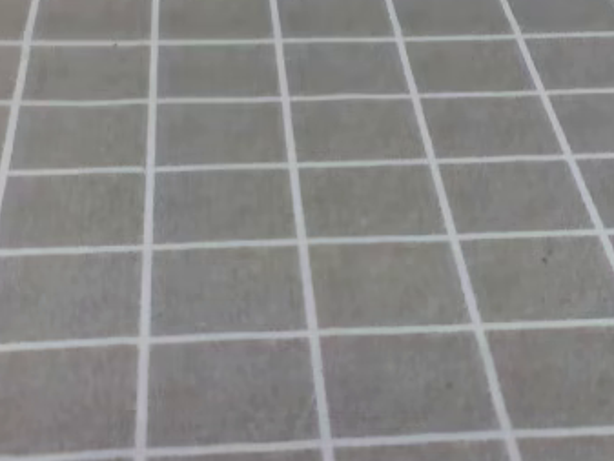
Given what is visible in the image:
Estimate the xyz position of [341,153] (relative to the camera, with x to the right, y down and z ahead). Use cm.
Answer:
(1.2, -2.7, 38.9)

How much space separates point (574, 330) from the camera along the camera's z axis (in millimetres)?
329

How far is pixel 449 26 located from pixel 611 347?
182 millimetres

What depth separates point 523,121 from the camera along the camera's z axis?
0.41 metres

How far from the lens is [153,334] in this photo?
0.32 meters

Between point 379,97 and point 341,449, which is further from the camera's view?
point 379,97

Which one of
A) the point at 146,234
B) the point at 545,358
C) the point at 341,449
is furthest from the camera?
the point at 146,234

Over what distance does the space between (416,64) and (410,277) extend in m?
0.12

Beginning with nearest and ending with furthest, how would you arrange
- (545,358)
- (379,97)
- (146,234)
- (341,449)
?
(341,449)
(545,358)
(146,234)
(379,97)

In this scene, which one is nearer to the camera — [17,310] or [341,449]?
[341,449]

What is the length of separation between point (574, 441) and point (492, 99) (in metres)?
0.16

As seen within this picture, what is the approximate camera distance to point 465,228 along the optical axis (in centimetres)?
36.2

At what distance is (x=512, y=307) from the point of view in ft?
1.10

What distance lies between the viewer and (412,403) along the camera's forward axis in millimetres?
303

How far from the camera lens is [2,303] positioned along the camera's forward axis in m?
0.33

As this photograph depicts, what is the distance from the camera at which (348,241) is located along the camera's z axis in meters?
0.35

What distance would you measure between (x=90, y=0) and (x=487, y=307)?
0.738 ft

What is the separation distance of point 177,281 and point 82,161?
0.228 ft

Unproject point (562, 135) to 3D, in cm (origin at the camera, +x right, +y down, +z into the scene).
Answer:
(9.3, -3.4, 40.4)

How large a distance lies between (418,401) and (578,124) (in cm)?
15.3

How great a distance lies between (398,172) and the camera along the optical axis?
0.38 metres

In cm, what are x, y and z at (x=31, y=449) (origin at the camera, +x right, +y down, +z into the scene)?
(-7.1, 5.7, 28.6)
